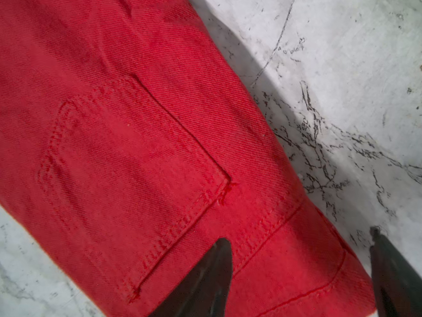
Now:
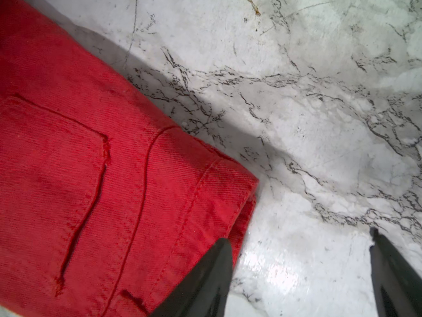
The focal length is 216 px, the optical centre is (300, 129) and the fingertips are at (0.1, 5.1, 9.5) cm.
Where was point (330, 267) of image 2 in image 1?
out of view
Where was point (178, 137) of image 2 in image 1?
[309, 214]
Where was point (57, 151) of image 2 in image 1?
[164, 158]
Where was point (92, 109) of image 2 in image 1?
[222, 140]
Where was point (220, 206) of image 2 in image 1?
[338, 314]
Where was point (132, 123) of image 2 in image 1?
[268, 183]
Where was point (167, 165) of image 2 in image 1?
[297, 251]
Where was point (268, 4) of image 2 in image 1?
out of view
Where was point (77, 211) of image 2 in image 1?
[171, 231]
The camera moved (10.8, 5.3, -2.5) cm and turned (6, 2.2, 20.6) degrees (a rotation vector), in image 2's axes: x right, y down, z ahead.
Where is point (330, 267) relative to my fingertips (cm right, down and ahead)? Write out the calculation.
Match in image 1: out of view, so can't triangulate
Depth ≈ 17.0 cm
Right of the camera ≈ 2.4 cm
Down from the camera ≈ 10.2 cm
Offset = (right, down, depth) − fingertips = (2.4, 10.2, 17.0) − (0.1, 5.1, 9.5) = (2.3, 5.1, 7.5) cm
Would the fingertips close on that exact spot? no
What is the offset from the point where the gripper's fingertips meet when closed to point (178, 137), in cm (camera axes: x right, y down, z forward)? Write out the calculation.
Match in image 1: (309, 214)
Lens distortion: small
Without the rotation = (309, 214) rotated by (-6, -2.2, -20.6) degrees = (336, 233)
Disparity in x = 336 − 178 = 158 px
Pixels from centre = 336 − 300 = 36 px
Depth = (focal length × move right − pixels from centre × move ahead) ÷ disparity = (216 × 10.8 − 36 × (-2.5)) ÷ 158 = (2332.8 − (-90)) ÷ 158 = 2422.8 ÷ 158 = 15.3 cm
Right of the camera = (x − centre x) × depth ÷ focal length = (178 − 300) × 15.3 ÷ 216 = -8.6 cm
Down from the camera = (y − centre y) × depth ÷ focal length = (137 − 129) × 15.3 ÷ 216 = 0.6 cm
Offset = (right, down, depth) − fingertips = (-8.6, 0.6, 15.3) − (0.1, 5.1, 9.5) = (-8.7, -4.5, 5.8) cm
Would the fingertips close on that exact spot? no
